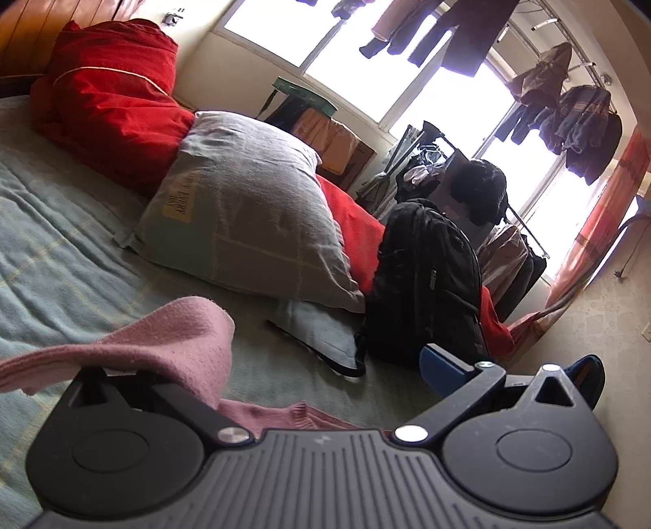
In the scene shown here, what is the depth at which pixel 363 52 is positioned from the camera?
1702mm

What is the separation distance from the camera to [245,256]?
49.8 cm

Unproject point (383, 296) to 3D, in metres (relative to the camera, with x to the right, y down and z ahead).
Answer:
(0.123, 0.044, 0.604)

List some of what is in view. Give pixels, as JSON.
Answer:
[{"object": "cuff", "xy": [171, 342]}]

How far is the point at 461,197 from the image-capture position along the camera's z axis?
1642mm

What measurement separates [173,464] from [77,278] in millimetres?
388

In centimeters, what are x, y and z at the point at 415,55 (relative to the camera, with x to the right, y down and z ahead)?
(51.1, -120.1, 128.7)

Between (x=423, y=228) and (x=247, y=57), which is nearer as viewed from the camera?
(x=423, y=228)

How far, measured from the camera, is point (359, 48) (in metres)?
1.823

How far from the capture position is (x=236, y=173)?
539 mm

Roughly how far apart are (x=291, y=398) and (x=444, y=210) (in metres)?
1.620

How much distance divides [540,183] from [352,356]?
292.3cm

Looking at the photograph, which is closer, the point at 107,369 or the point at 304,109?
the point at 107,369

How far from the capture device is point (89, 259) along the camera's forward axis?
0.339m

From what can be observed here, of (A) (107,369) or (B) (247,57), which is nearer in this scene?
(A) (107,369)

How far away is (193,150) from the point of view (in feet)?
1.782

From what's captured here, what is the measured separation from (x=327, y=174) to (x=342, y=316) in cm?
118.8

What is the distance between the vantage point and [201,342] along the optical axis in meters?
0.121
